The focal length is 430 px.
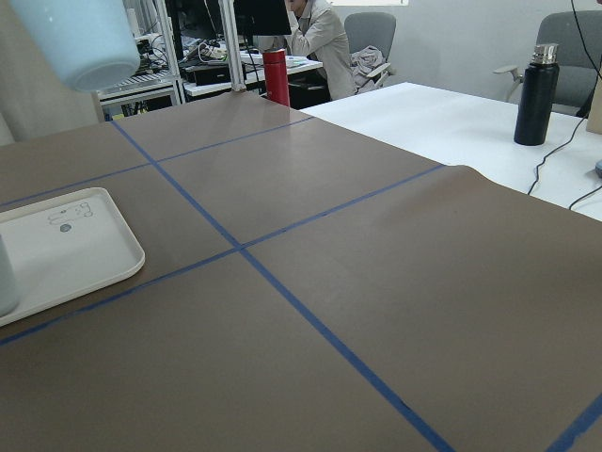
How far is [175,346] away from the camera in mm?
438

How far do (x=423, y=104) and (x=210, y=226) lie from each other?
40.09 inches

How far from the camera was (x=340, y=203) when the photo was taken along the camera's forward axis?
0.67 meters

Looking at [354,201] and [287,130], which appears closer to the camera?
[354,201]

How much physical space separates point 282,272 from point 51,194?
51.4 centimetres

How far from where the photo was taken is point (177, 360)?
0.42 metres

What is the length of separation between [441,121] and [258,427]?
111.0 cm

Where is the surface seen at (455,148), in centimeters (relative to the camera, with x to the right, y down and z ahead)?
(38.4, -19.1, 108.7)

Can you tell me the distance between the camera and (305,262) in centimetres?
54.5

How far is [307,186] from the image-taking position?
72.7cm

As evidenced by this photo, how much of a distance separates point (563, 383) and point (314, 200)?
0.42 meters

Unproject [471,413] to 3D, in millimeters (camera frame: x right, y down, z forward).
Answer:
(135, 151, 347)

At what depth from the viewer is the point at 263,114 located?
3.637 feet

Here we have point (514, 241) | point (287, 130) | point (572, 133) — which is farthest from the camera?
point (572, 133)

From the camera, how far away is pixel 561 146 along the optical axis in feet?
3.41

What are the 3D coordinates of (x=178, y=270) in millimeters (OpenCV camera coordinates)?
(-157, 58, 552)

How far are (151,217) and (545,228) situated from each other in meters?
0.56

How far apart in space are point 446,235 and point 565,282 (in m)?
0.15

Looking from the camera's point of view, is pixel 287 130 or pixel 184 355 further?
pixel 287 130

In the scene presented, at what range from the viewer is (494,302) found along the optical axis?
17.85 inches

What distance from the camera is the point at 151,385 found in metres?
0.40

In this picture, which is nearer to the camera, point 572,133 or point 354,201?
point 354,201

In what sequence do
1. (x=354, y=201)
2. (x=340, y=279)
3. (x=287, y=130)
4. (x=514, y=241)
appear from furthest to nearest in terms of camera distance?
(x=287, y=130), (x=354, y=201), (x=514, y=241), (x=340, y=279)
